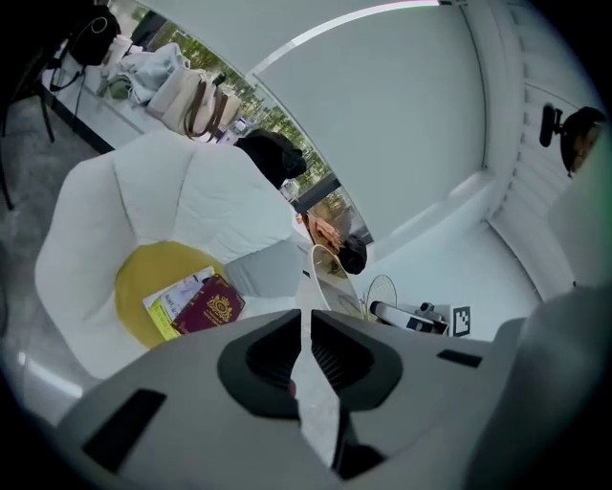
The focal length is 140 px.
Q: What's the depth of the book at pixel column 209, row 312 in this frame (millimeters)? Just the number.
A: 381
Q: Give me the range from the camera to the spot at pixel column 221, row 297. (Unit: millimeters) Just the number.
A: 431
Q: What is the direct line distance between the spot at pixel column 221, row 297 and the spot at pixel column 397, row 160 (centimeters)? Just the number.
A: 130.9
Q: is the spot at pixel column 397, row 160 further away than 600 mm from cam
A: yep
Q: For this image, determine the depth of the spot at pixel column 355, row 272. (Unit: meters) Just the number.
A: 1.391
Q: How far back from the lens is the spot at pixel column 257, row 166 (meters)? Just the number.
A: 0.637
